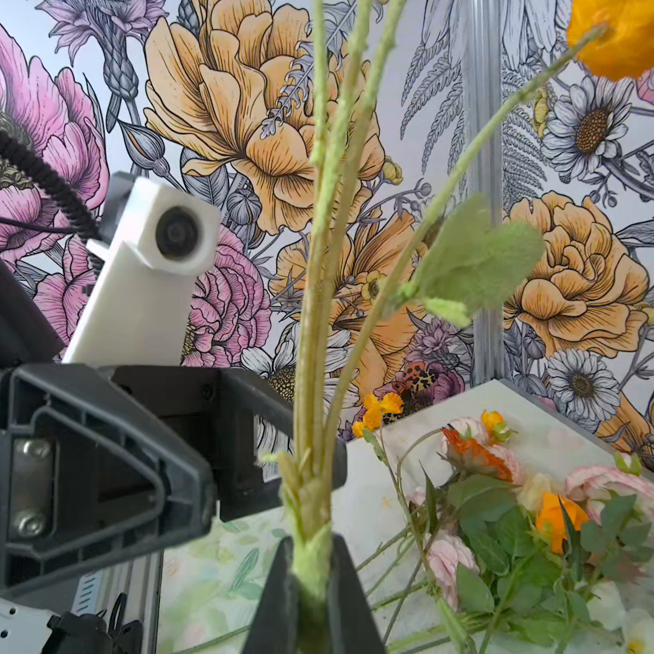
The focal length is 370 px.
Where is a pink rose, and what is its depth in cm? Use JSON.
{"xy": [447, 552], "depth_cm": 43.5}
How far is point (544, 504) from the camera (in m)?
0.46
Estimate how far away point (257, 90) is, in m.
0.52
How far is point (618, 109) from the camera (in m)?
0.44
